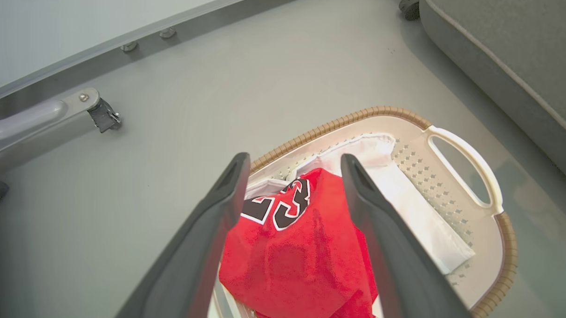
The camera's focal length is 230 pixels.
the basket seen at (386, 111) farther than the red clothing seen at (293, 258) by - 72 millimetres.
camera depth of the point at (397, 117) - 295 millimetres.
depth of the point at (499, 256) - 219 millimetres.
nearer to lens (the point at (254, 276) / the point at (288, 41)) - The point at (254, 276).
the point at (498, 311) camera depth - 316 millimetres.
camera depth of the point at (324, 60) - 535 millimetres.
